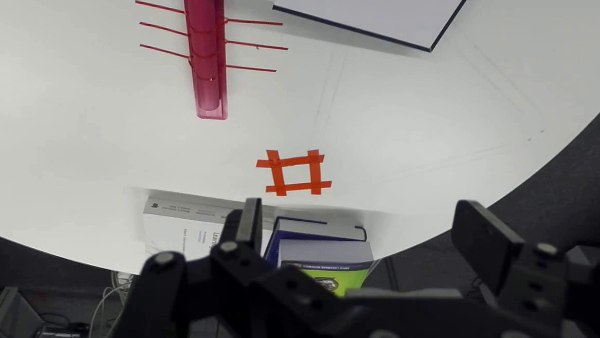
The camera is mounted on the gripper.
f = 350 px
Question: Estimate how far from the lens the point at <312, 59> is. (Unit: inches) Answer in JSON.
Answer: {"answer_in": 17.7}

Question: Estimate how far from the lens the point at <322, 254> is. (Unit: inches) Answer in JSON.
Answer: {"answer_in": 26.4}

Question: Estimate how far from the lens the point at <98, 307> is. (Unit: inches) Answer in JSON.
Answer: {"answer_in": 111.0}

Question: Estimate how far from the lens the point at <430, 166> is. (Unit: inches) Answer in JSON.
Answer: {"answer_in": 23.5}

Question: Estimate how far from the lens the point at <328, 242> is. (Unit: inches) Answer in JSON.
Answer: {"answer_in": 27.2}

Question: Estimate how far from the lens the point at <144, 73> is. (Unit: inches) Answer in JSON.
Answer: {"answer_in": 17.9}

